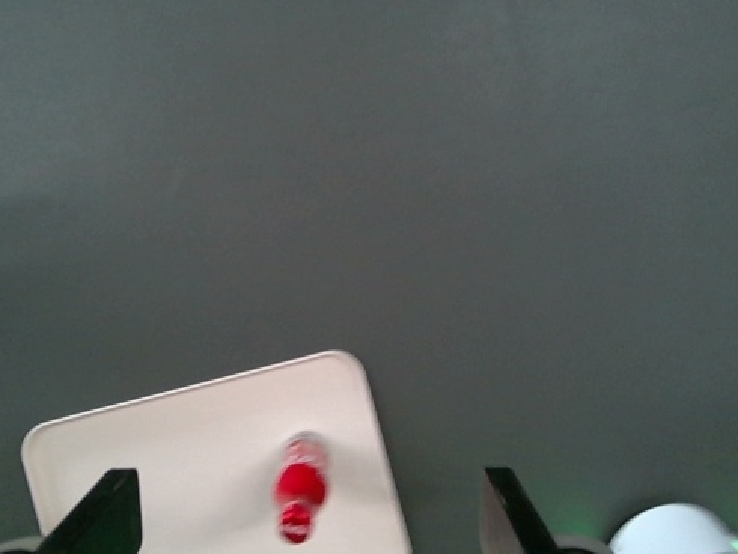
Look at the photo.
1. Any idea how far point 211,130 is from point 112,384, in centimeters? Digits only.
28.8
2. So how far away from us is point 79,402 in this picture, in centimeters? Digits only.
60.0
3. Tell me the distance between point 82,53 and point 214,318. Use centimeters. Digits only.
30.1
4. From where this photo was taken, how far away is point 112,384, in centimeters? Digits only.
60.2
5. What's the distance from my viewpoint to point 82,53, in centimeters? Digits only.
57.2
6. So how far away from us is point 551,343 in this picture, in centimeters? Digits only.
64.5
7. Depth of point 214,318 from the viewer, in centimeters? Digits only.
60.7
